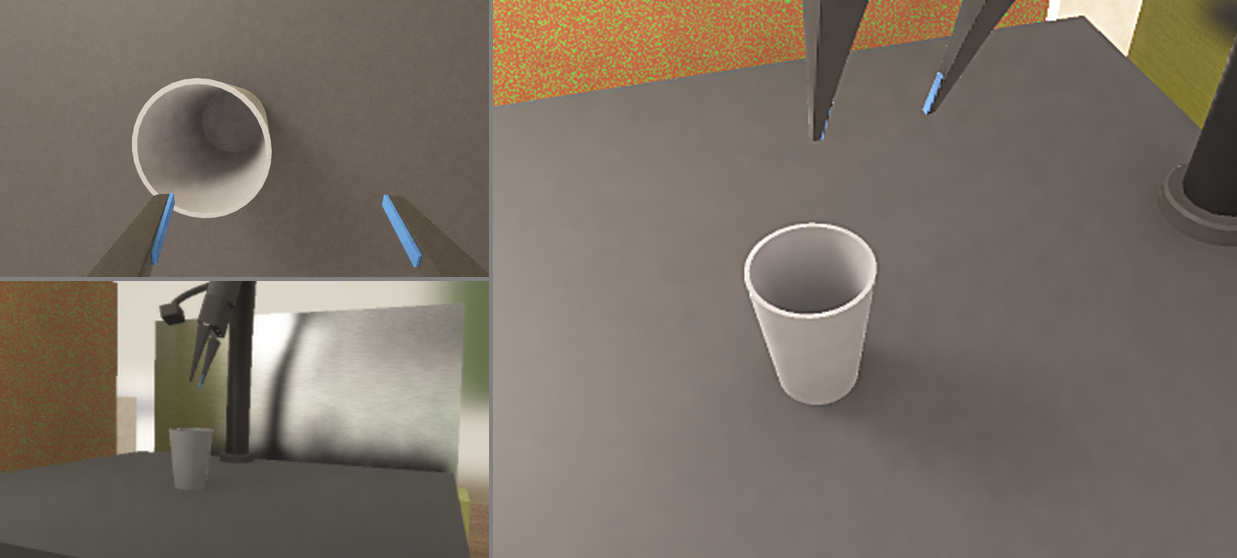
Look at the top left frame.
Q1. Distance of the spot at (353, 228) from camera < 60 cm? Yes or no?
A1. Yes

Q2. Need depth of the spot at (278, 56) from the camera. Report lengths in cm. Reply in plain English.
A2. The spot at (278, 56) sits 29.9 cm from the camera.

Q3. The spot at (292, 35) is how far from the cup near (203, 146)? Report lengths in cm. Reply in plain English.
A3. The 3D distance between the cup near (203, 146) and the spot at (292, 35) comes to 10.9 cm.

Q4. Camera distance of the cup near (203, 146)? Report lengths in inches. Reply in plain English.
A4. The distance from the camera to the cup near (203, 146) is 11.9 in.

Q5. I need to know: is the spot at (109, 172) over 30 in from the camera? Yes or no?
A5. No

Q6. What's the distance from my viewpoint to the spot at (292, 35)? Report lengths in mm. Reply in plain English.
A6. The spot at (292, 35) appears at a camera distance of 295 mm.

